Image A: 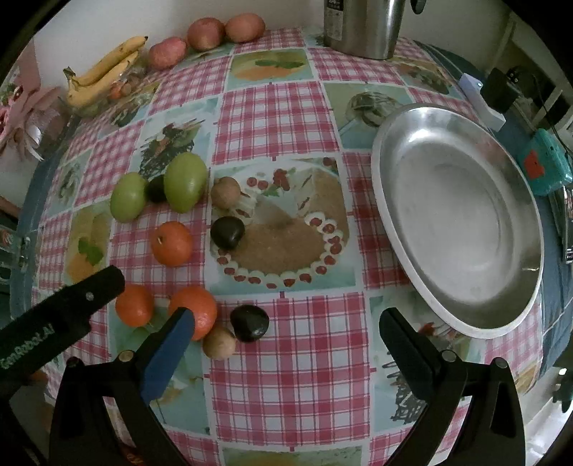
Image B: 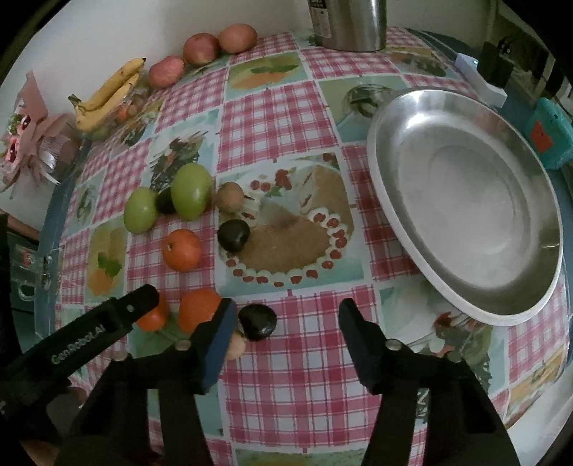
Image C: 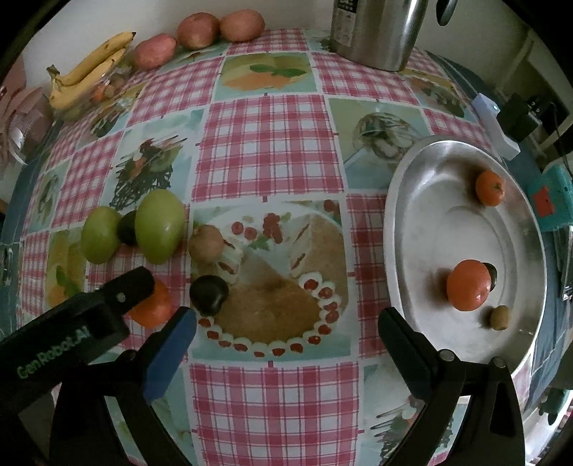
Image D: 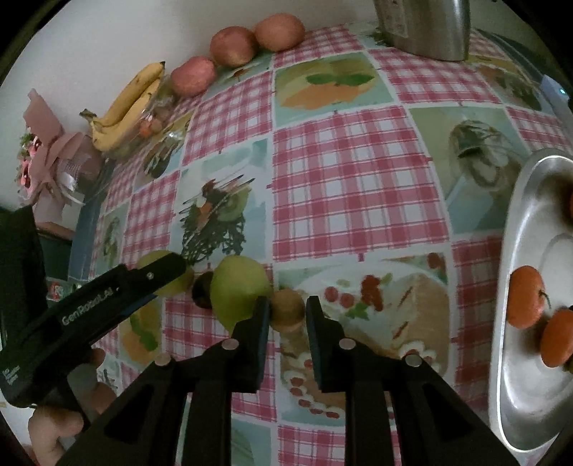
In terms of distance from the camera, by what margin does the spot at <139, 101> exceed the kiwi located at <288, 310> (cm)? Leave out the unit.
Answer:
13.5
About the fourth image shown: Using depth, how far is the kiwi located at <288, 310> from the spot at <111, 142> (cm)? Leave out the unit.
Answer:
43.0
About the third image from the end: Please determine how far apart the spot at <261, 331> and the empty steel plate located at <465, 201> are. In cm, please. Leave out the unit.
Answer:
20.4
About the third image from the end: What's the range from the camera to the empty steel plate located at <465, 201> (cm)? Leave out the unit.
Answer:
14.7
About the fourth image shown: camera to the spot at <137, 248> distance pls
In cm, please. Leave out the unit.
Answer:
24.0
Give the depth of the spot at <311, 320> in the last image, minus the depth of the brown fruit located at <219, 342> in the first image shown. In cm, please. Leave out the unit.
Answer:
-3.8
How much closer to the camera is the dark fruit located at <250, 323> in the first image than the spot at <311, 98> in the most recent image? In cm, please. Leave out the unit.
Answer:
4.1
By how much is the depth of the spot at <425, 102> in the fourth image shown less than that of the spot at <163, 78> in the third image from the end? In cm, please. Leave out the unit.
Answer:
15.4
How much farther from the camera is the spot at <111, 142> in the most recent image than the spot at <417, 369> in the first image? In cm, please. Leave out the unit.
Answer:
21.6
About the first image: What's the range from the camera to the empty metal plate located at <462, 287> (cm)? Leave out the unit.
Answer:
14.7
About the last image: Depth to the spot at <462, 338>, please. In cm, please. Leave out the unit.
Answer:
9.6
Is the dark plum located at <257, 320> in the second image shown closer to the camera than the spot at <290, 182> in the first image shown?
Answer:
yes
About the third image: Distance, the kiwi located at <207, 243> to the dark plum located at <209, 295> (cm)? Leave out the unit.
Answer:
3.4
